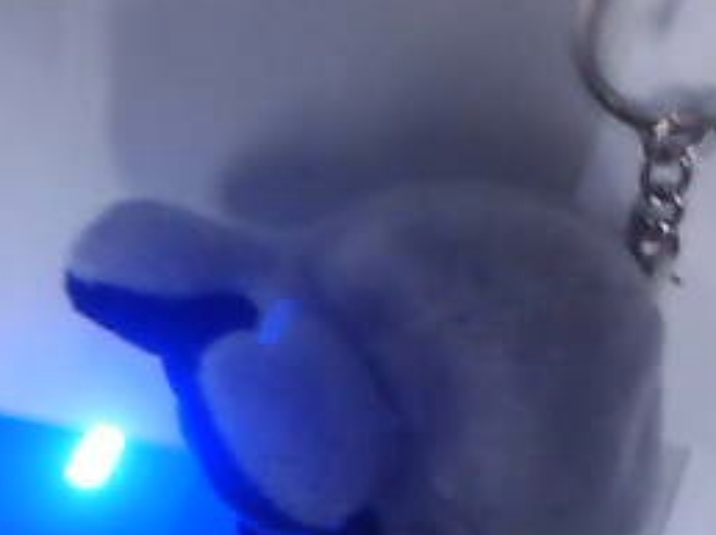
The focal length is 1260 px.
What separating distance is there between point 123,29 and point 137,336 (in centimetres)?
5.5

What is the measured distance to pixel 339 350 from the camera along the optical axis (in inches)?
5.44

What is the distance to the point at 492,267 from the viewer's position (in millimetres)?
146

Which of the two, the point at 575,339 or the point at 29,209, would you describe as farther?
the point at 29,209

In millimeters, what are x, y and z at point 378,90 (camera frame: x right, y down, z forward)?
(3, -24, 178)

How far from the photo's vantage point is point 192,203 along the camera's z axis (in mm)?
188

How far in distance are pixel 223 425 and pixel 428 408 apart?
25mm

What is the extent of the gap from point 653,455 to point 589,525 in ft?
0.049

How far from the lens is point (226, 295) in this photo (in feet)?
0.465

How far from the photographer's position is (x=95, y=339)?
0.656 ft

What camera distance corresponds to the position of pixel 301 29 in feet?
0.578

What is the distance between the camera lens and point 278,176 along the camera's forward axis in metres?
0.185

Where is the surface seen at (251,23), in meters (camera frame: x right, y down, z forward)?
(-0.015, -0.033, 0.177)

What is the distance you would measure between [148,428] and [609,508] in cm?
8.5

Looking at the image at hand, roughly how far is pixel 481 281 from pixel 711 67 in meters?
0.048

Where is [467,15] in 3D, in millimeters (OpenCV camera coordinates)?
(14, -33, 173)

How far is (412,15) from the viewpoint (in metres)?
0.174

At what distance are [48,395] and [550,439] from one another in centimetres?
9.6

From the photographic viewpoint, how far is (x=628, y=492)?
150mm
